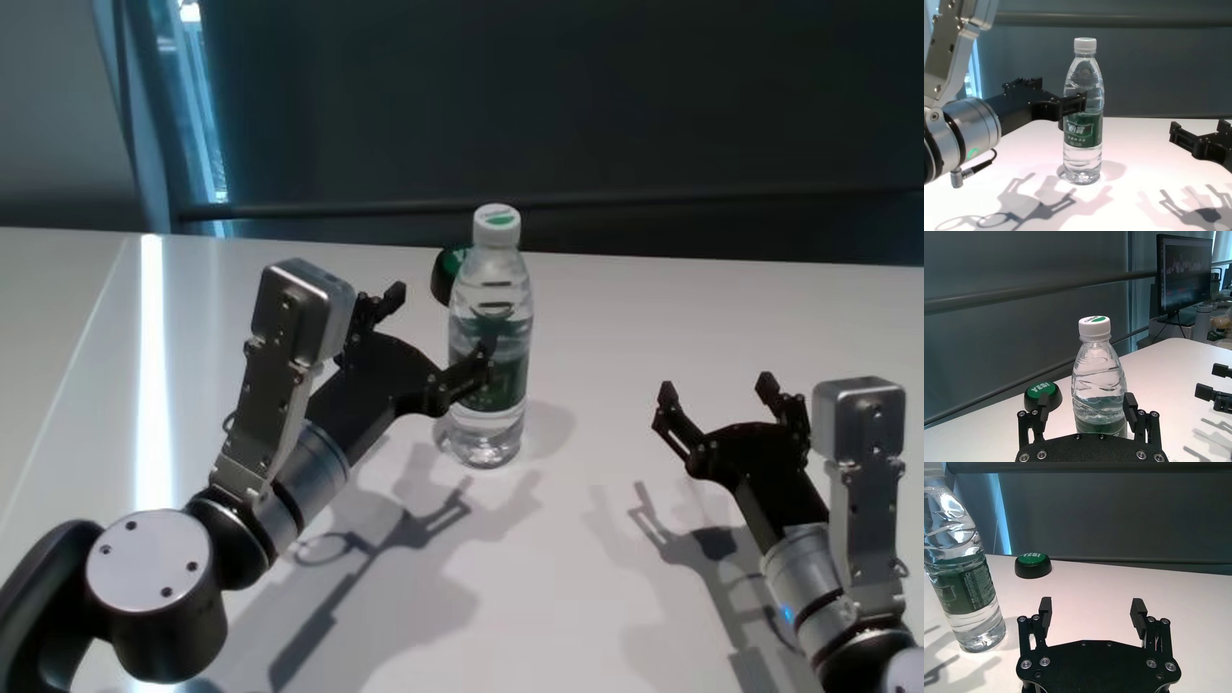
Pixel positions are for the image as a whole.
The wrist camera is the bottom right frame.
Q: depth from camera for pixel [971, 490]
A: Close to 78.3 centimetres.
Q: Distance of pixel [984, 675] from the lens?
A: Roughly 22.7 centimetres from the viewpoint.
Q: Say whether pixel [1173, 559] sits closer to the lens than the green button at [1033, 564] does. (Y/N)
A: N
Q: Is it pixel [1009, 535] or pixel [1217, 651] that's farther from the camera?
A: Farther: pixel [1009, 535]
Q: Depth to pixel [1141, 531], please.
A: Roughly 96.4 centimetres from the viewpoint.
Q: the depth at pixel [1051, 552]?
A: The depth is 105.9 centimetres.
